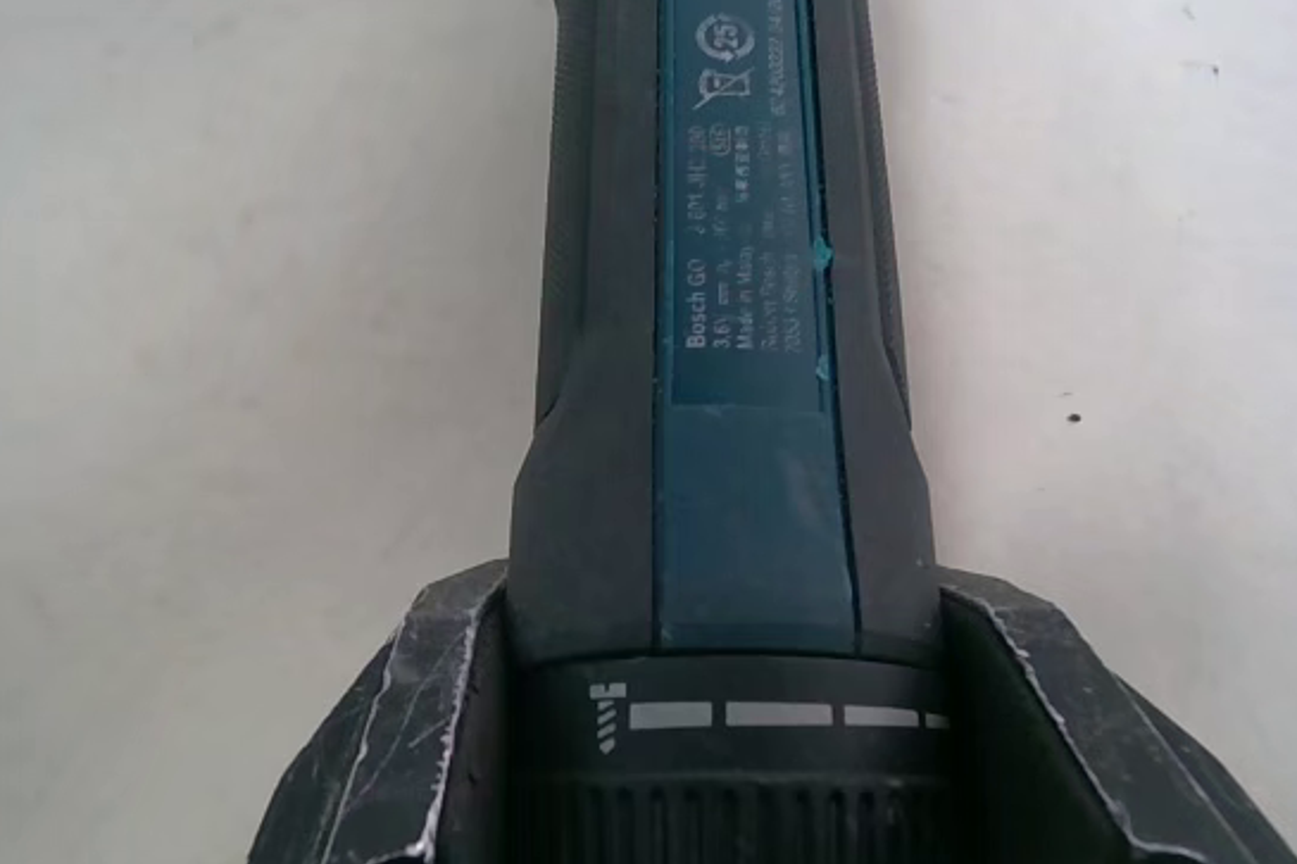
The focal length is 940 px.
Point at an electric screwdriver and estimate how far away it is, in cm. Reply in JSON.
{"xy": [731, 827], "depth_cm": 6.8}
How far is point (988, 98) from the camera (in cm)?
12.5
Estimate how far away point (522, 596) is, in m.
0.08
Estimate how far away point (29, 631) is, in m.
0.10
